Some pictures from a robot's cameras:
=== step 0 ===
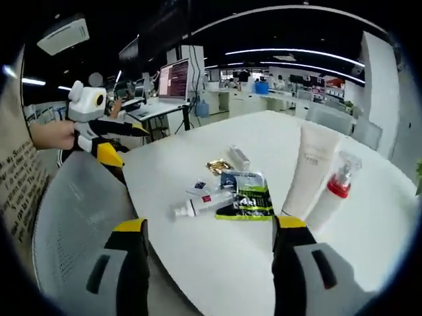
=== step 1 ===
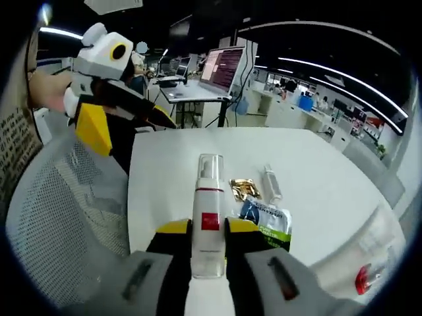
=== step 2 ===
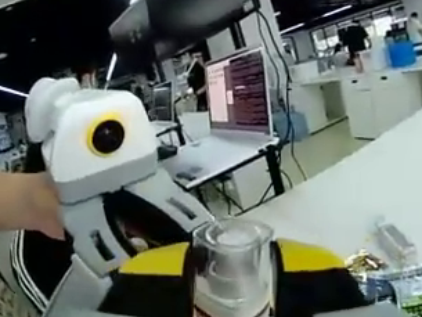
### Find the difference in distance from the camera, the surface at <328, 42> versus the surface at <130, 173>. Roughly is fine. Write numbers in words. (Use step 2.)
Four thousand six hundred seventy millimetres

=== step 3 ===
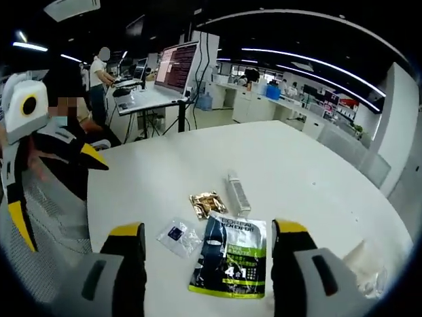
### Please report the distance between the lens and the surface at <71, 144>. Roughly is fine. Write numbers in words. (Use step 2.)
One hundred sixty millimetres

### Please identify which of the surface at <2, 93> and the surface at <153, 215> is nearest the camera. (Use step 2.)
The surface at <153, 215>

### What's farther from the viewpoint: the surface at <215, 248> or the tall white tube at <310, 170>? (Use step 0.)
The surface at <215, 248>

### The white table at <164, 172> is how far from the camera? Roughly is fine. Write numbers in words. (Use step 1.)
Three hundred twenty-three millimetres

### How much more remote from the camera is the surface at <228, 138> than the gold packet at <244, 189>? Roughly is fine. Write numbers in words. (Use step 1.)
Two hundred twelve millimetres

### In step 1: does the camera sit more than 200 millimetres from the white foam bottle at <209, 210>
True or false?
False

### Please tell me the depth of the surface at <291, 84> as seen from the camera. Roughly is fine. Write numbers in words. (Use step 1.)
Two thousand eight hundred eighty-four millimetres

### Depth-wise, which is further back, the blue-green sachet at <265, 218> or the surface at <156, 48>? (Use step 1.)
The surface at <156, 48>

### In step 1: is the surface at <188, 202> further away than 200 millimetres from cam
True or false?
True

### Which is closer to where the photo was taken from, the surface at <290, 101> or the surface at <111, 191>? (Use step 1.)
The surface at <111, 191>

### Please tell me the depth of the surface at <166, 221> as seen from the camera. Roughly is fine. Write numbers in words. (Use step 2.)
One hundred eighty-seven millimetres

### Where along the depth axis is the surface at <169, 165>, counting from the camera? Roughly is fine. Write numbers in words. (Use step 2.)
Seven hundred ninety-eight millimetres

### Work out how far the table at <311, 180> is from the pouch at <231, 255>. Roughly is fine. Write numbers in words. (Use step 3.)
Three hundred eighty-five millimetres

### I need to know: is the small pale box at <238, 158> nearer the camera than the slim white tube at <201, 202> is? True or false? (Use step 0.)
False

